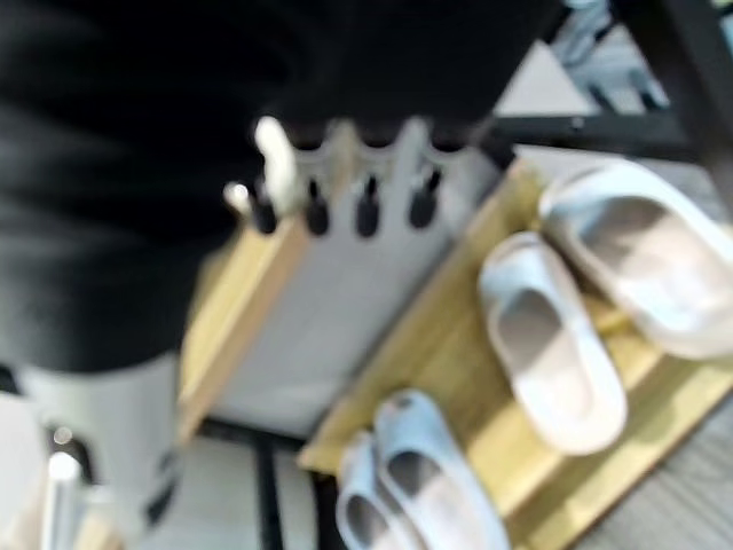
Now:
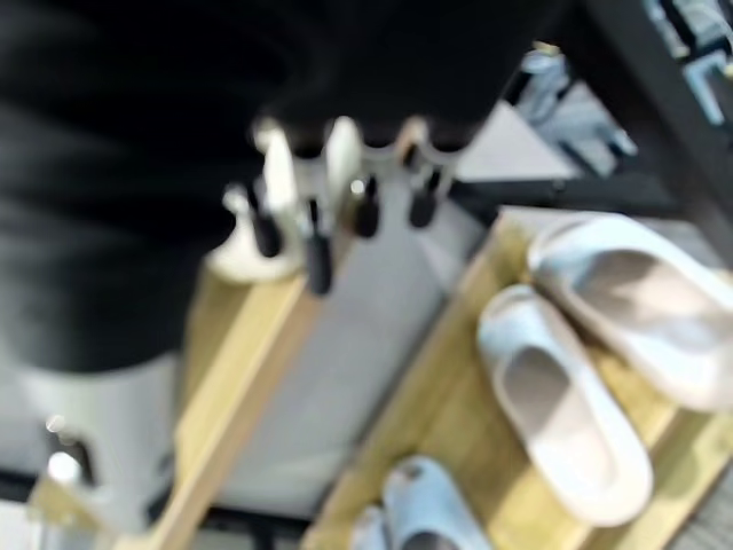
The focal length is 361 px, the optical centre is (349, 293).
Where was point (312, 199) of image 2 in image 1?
moved
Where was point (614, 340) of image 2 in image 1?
[611, 288]
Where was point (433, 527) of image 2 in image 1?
[418, 448]
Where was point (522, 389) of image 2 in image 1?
[515, 330]
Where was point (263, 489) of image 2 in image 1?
[265, 410]
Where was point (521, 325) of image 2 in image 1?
[523, 270]
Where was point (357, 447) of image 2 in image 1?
[353, 378]
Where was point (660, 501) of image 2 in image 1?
[632, 445]
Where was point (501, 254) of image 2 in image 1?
[512, 201]
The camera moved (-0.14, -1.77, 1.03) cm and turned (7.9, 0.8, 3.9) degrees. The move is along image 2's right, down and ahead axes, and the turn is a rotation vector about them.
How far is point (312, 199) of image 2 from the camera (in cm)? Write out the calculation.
In image 1: it moved, so can't triangulate
Estimated depth ≈ 13.6 cm
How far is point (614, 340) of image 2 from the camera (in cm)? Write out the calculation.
In image 1: (611, 288)
Lens distortion: small
Corrected for the turn = (611, 288) rotated by (-7.9, -0.8, -3.9) degrees = (605, 320)
Shift in y = 320 - 340 = -20 px
Pixels from centre = 320 - 293 = 27 px
Depth = (focal length * move down - pixels from centre * move ahead) / shift = (361 * (-1.77) - 27 * 1.03) / (-20) = (-638.97 - 27.81) / (-20) = -666.78 / (-20) = 33.3 cm
